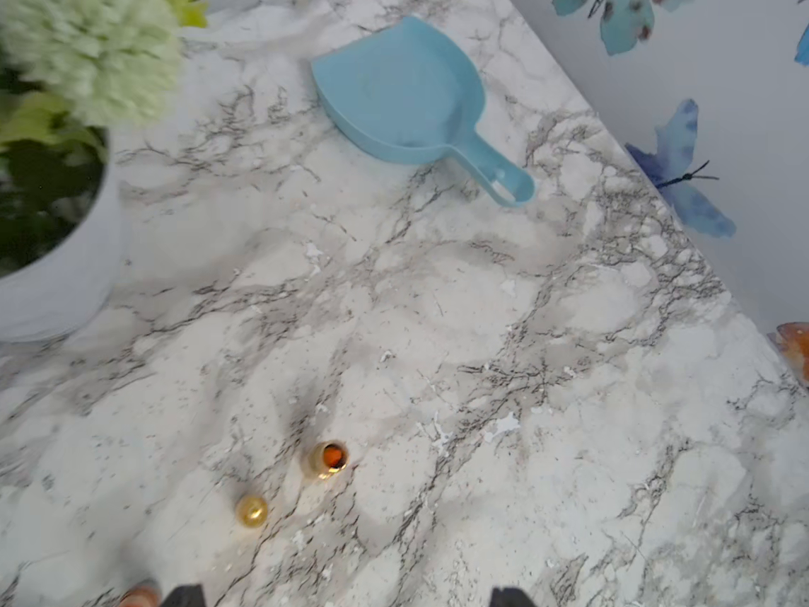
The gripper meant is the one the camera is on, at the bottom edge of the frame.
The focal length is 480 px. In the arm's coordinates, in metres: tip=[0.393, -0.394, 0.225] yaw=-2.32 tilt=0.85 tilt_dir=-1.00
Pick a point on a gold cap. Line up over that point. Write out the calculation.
Gold cap: pixel (251, 510)
Spot straight below the gripper: (247, 550)
Error right in the picture ~ -0.001 m
Error up in the picture ~ 0.021 m
Picture right, in the arm's axes = (cos(yaw), sin(yaw)) = (cos(-2.32), sin(-2.32)) = (-0.681, -0.732)
Picture up, in the arm's axes = (-sin(yaw), cos(yaw)) = (0.732, -0.681)
Move = error right * picture right + error up * picture up = -0.001 * (-0.681, -0.732) + 0.021 * (0.732, -0.681) = (0.016, -0.014) m
Target = tip + move = (0.393, -0.394) + (0.016, -0.014) = (0.409, -0.408) m
Distance to move = sqrt(0.016**2 + (-0.014)**2) = 0.021 m
Lined up already (within 0.02 m)? 0.021 >= 0.02, so no
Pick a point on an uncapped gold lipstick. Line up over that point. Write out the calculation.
Uncapped gold lipstick: pixel (327, 460)
Spot straight below the gripper: (247, 550)
Error right in the picture ~ 0.041 m
Error up in the picture ~ 0.047 m
Picture right, in the arm's axes = (cos(yaw), sin(yaw)) = (cos(-2.32), sin(-2.32)) = (-0.681, -0.732)
Picture up, in the arm's axes = (-sin(yaw), cos(yaw)) = (0.732, -0.681)
Move = error right * picture right + error up * picture up = 0.041 * (-0.681, -0.732) + 0.047 * (0.732, -0.681) = (0.006, -0.062) m
Target = tip + move = (0.393, -0.394) + (0.006, -0.062) = (0.399, -0.456) m
Distance to move = sqrt(0.006**2 + (-0.062)**2) = 0.062 m
Lined up already (within 0.02 m)? 0.062 >= 0.02, so no
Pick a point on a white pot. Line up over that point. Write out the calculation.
White pot: pixel (38, 294)
Spot straight below the gripper: (247, 550)
Error right in the picture ~ -0.106 m
Error up in the picture ~ 0.104 m
Picture right, in the arm's axes = (cos(yaw), sin(yaw)) = (cos(-2.32), sin(-2.32)) = (-0.681, -0.732)
Picture up, in the arm's axes = (-sin(yaw), cos(yaw)) = (0.732, -0.681)
Move = error right * picture right + error up * picture up = -0.106 * (-0.681, -0.732) + 0.104 * (0.732, -0.681) = (0.148, 0.007) m
Target = tip + move = (0.393, -0.394) + (0.148, 0.007) = (0.541, -0.387) m
Distance to move = sqrt(0.148**2 + 0.007**2) = 0.148 m
Lined up already (within 0.02 m)? 0.148 >= 0.02, so no
